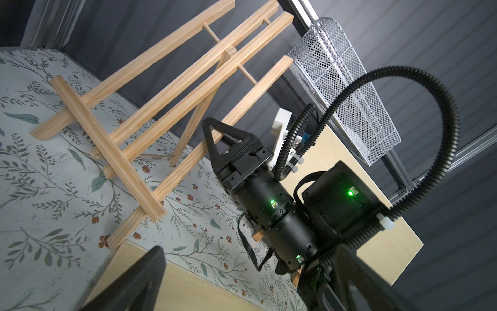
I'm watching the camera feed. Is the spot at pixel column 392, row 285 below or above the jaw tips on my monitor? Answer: Below.
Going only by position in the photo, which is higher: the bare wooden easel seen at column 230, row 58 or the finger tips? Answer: The bare wooden easel seen at column 230, row 58.
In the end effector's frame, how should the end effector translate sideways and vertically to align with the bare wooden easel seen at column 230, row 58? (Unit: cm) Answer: Left by 2.5cm, up by 9.1cm.
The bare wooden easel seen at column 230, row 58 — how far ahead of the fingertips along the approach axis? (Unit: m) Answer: 0.210m.
